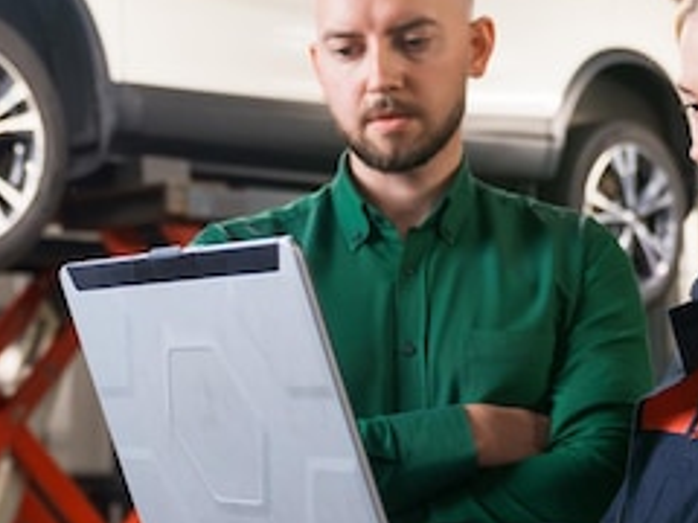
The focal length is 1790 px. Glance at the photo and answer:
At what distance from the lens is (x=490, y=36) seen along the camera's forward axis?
1.66m

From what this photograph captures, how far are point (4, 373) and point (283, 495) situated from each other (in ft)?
34.4

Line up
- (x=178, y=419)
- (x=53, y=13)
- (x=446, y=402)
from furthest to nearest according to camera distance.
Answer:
(x=53, y=13)
(x=446, y=402)
(x=178, y=419)

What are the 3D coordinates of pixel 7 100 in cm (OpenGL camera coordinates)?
(-83, 39, -448)

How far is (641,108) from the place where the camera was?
6.08 metres

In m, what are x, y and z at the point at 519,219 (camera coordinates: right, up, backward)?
(0.16, 0.04, -1.65)

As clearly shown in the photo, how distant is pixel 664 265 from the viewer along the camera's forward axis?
19.3 ft

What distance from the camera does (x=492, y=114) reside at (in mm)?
5485

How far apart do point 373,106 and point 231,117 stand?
10.9 feet

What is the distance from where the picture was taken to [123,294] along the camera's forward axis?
52.8 inches

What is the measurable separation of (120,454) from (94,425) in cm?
982

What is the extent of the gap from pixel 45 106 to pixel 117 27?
311 mm

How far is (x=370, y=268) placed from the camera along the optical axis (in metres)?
1.61

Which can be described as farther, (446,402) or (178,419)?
(446,402)

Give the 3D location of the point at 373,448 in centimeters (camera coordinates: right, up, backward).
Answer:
(2, -16, -148)

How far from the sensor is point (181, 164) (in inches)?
193

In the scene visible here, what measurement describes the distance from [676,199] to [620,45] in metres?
0.57

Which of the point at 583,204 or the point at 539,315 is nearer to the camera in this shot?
the point at 539,315

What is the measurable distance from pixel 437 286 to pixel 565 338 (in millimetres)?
126

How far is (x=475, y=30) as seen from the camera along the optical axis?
1647 millimetres

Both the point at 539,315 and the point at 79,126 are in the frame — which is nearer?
the point at 539,315

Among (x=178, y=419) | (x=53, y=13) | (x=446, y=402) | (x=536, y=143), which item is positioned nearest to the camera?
(x=178, y=419)

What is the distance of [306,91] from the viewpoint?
502cm
